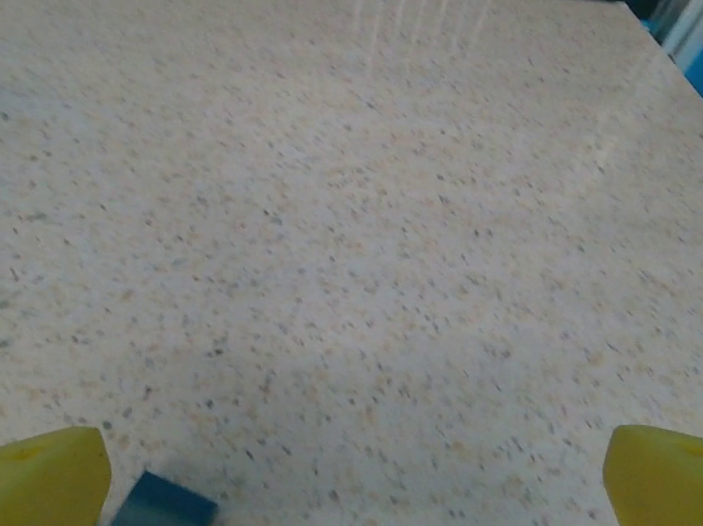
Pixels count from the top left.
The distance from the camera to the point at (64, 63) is 280 mm.
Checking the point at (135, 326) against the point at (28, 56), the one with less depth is the point at (135, 326).
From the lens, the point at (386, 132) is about 280 mm away.
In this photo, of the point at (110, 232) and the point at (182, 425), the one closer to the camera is the point at (182, 425).
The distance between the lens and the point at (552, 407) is 190 mm.
